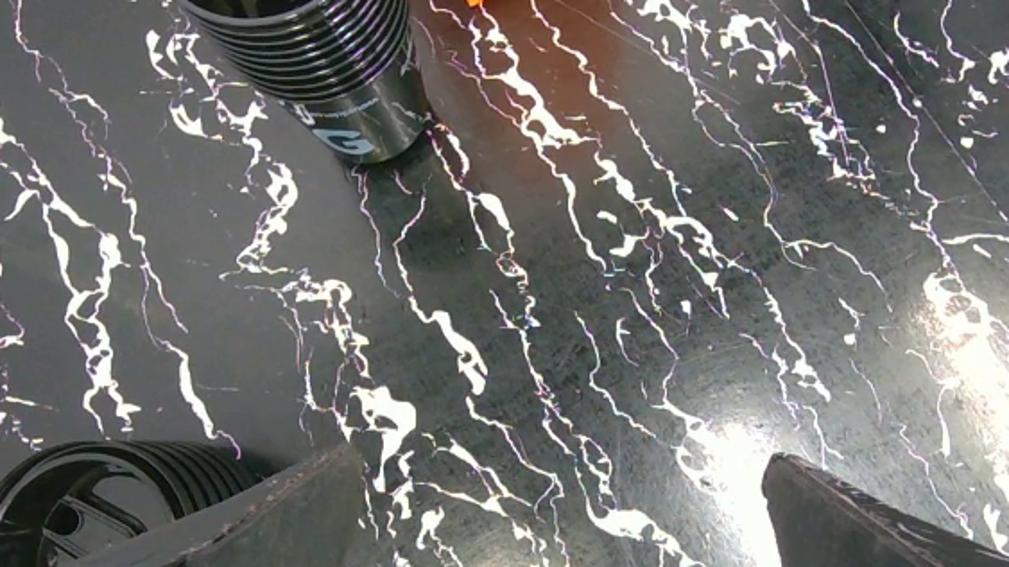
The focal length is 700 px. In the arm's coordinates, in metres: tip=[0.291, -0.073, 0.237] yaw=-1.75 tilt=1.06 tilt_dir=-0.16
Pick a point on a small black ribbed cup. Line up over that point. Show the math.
Small black ribbed cup: at (309, 18)
Where the gripper would land: (586, 499)
Offset right in the picture ≈ -0.107 m
Offset up in the picture ≈ 0.179 m
Picture right, in the arm's axes = (cos(yaw), sin(yaw)) = (cos(-1.75), sin(-1.75)) = (-0.178, -0.984)
Picture up, in the arm's axes = (-sin(yaw), cos(yaw)) = (0.984, -0.178)
Move = offset right × picture right + offset up × picture up = -0.107 × (-0.178, -0.984) + 0.179 × (0.984, -0.178) = (0.195, 0.073) m
Goal = tip + move = (0.291, -0.073) + (0.195, 0.073) = (0.486, 0.000) m
Length of the move = √(0.195² + 0.073²) = 0.208 m
Lined up to begin with (within 0.02 m)? 0.208 ≥ 0.02, so no
